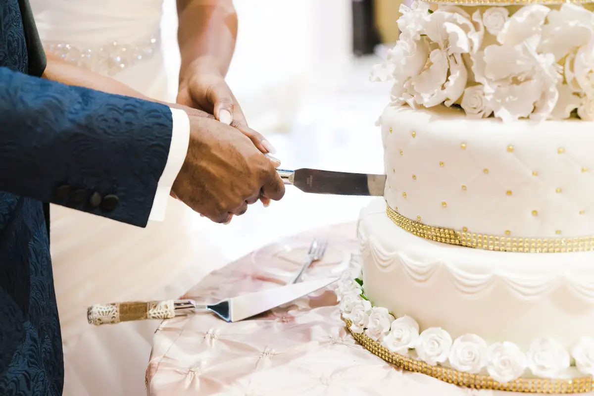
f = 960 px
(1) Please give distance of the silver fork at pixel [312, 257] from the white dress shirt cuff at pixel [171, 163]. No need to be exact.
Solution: approximately 40 cm
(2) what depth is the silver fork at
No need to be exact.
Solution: approximately 118 cm
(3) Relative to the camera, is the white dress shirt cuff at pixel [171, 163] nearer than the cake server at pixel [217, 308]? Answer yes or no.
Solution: yes
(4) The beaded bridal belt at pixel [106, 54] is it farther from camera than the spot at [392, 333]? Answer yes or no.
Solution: yes
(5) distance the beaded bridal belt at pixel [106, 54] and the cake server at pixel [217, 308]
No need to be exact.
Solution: approximately 42 cm
